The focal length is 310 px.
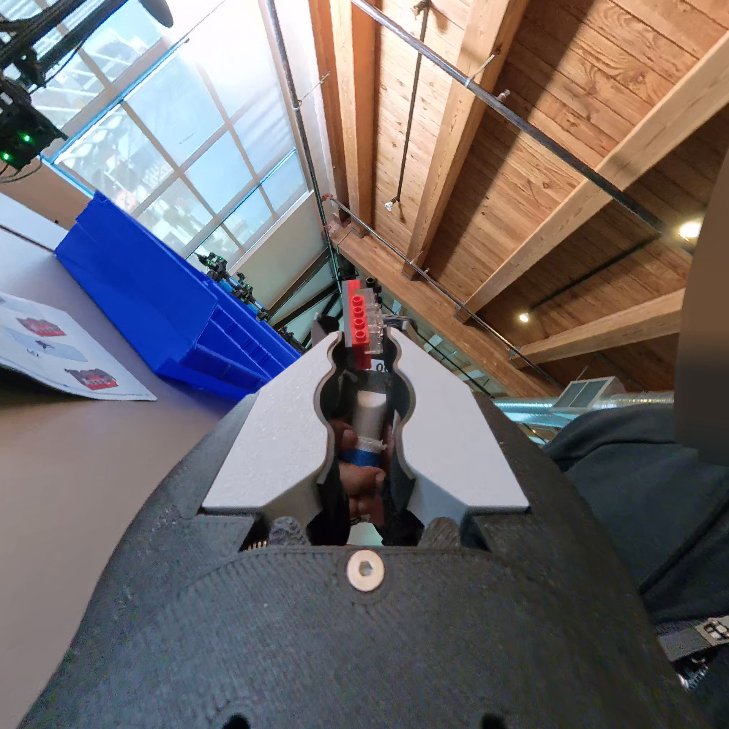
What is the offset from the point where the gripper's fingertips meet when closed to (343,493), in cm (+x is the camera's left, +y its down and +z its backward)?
(1.5, 10.7, -6.4)

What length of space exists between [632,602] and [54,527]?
194 mm

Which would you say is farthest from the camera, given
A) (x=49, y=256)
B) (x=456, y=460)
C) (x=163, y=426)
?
(x=49, y=256)

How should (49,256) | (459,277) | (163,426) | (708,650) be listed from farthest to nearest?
(459,277), (49,256), (163,426), (708,650)

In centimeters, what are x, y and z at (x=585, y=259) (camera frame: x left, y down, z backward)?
(-217.2, -103.1, -300.4)

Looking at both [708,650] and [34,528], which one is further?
[708,650]

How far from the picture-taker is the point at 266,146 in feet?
11.514

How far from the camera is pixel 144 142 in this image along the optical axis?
8.409 feet

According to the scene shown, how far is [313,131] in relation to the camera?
3749mm

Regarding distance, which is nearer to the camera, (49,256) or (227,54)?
(49,256)

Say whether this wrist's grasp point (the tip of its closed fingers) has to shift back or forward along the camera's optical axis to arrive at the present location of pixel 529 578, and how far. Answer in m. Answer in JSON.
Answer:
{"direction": "back", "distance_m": 0.103}

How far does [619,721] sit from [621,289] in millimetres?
3913

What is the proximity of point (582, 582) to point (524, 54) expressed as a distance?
123.15 inches

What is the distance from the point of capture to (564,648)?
42 millimetres

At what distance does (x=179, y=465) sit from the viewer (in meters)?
0.073

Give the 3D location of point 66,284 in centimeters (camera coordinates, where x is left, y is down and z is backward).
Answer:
(34.2, -9.2, -35.0)

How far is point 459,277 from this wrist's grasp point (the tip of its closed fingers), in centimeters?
509.1

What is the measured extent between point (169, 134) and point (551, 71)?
9.901ft

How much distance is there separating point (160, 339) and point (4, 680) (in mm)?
294

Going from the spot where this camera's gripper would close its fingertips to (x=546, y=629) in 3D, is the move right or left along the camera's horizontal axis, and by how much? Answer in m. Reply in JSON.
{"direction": "right", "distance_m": 0.026}

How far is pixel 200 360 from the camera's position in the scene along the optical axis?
333mm

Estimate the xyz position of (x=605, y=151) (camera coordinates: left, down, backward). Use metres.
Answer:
(-1.710, -1.513, -2.171)

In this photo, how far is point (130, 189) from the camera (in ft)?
8.903

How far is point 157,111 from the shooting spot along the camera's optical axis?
8.121 feet

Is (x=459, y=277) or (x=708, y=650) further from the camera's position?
(x=459, y=277)

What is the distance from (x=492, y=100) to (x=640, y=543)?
8.134 ft

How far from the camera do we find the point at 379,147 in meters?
3.821
